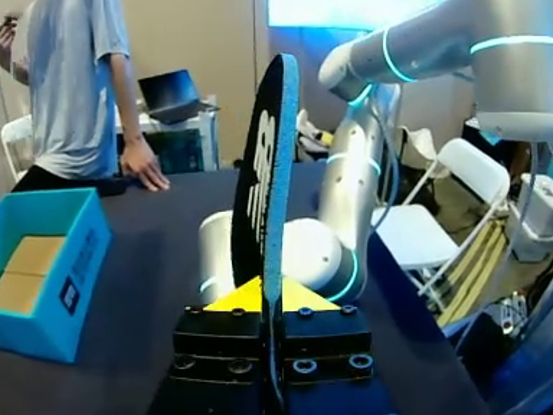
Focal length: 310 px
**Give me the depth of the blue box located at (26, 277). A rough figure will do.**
Approx. 0.5 m.

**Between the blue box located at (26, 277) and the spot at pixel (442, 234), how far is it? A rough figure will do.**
Approx. 1.5 m.

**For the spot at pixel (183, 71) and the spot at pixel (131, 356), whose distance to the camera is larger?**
The spot at pixel (183, 71).

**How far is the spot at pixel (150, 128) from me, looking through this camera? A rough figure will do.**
Approx. 1.5 m.

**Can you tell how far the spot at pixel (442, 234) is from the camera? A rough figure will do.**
Approx. 1.2 m.

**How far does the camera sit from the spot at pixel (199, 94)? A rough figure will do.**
Approx. 2.1 m.

